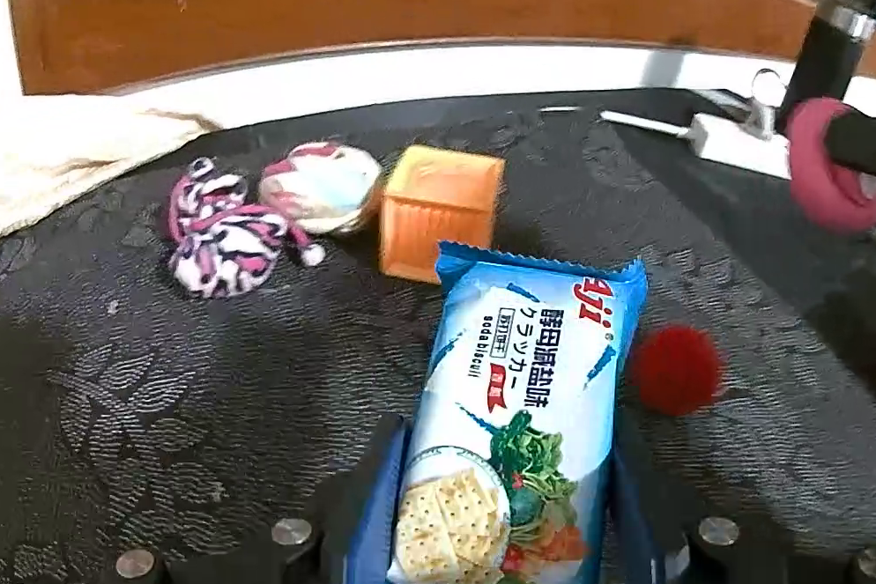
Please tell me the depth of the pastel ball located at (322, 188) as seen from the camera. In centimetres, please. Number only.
25.3
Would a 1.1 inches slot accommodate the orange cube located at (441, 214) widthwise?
no
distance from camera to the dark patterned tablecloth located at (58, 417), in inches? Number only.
7.0
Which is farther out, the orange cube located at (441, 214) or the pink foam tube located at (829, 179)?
orange cube
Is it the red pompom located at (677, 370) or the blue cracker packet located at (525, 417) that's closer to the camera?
blue cracker packet
